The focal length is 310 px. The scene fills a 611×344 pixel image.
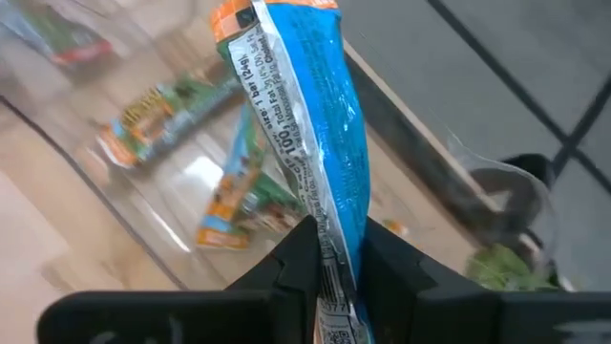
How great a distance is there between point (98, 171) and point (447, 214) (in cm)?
27.6

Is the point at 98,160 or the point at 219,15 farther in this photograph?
the point at 98,160

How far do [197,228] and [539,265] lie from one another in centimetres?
27.2

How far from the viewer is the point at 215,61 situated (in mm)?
251

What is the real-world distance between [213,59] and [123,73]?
0.221ft

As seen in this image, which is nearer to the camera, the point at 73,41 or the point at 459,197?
the point at 73,41

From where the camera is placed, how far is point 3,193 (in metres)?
0.193

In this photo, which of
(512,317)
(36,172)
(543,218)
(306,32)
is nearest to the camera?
(512,317)

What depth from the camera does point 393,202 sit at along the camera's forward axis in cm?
26.3

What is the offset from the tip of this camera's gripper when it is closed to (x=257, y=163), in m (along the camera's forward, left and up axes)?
(0.112, 0.045, 0.025)

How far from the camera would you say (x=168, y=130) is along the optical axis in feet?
0.682

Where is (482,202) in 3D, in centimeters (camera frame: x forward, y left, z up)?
(26.3, -15.1, -2.4)

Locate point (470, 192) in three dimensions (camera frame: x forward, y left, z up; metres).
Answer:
(0.265, -0.141, -0.016)

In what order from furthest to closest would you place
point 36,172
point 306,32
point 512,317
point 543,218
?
point 543,218
point 36,172
point 306,32
point 512,317

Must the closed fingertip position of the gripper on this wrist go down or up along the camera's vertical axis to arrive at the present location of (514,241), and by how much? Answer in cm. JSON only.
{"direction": "down", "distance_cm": 3.8}

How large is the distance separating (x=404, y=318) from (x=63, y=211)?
0.733ft

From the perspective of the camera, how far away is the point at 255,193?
0.222 m

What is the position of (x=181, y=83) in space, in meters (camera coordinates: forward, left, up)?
(0.226, 0.091, 0.066)

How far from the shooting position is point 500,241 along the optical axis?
10.23 inches

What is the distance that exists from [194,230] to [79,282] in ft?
0.241

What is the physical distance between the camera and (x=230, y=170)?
0.218m

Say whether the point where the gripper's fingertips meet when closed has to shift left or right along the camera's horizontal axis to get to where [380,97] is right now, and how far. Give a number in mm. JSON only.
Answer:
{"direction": "right", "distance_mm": 53}

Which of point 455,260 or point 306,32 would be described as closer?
point 306,32

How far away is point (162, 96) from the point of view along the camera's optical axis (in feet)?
0.687

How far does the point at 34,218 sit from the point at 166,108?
0.350 ft

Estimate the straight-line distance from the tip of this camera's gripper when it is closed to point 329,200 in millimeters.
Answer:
29

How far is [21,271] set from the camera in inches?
7.31
